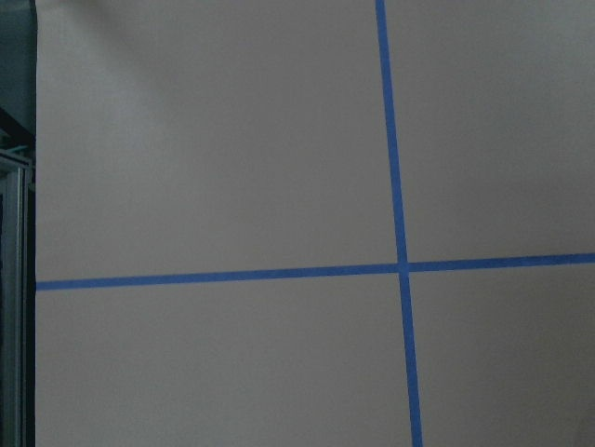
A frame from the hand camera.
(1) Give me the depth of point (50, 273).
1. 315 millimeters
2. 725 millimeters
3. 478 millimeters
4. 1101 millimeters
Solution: 3. 478 millimeters
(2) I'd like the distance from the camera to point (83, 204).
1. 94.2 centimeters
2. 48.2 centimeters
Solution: 2. 48.2 centimeters
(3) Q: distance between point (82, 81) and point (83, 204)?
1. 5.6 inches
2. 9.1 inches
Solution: 1. 5.6 inches
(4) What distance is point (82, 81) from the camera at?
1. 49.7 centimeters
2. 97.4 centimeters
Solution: 1. 49.7 centimeters
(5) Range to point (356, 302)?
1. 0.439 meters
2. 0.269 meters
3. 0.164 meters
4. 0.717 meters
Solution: 1. 0.439 meters
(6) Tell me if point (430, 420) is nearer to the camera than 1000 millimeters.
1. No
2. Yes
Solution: 2. Yes
